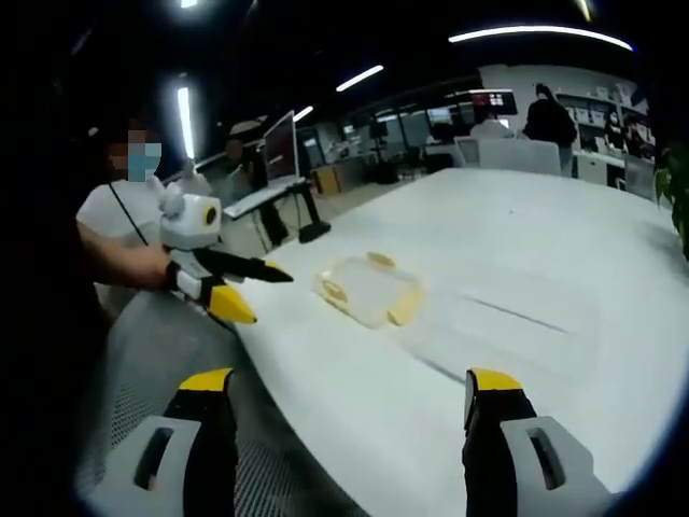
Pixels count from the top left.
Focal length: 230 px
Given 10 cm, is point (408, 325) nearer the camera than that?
no

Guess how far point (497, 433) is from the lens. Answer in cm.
4.7 cm

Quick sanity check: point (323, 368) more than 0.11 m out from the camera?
yes

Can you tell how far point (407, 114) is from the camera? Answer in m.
4.061 m

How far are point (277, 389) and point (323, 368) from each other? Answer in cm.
5.9 cm

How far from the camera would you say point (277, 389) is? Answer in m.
0.223 m

